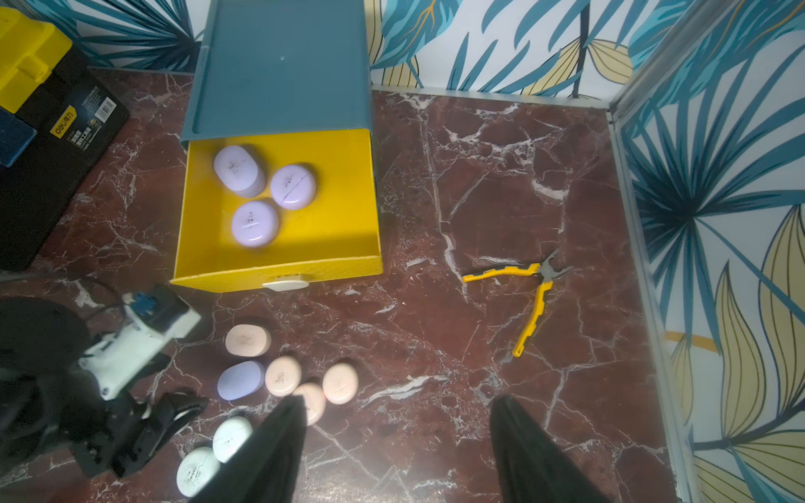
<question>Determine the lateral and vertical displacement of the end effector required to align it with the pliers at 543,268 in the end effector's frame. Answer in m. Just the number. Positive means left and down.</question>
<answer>-0.233, 0.140</answer>
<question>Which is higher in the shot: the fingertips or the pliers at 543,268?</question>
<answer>the pliers at 543,268</answer>
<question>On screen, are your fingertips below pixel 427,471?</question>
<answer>no</answer>
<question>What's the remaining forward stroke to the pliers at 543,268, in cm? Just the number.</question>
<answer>32.9</answer>
